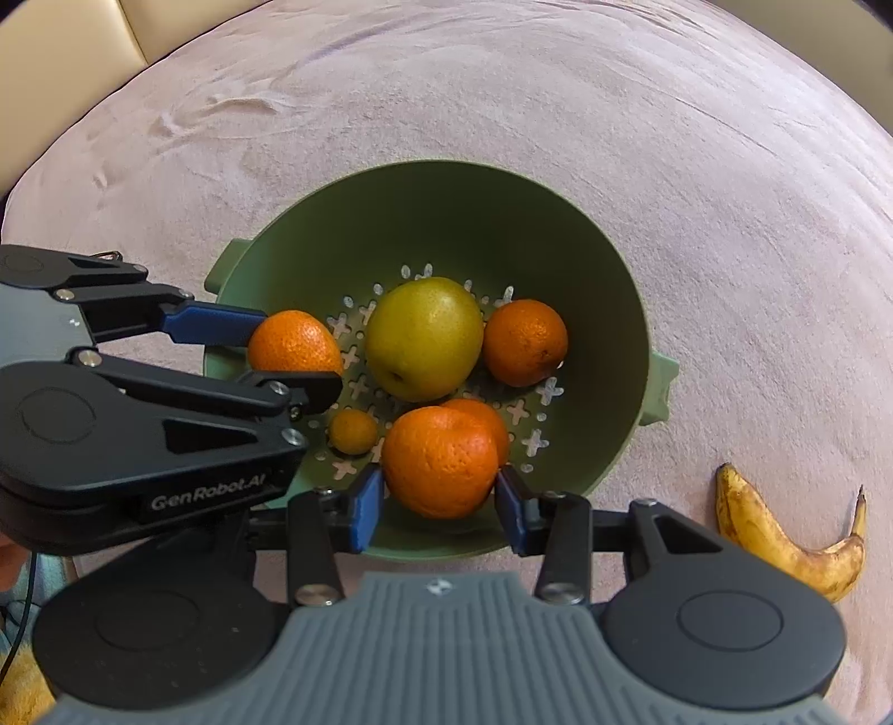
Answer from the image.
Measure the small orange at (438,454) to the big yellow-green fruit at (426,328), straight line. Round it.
approximately 3 inches
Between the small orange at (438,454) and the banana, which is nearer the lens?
the small orange
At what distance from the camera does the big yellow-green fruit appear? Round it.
approximately 8 inches
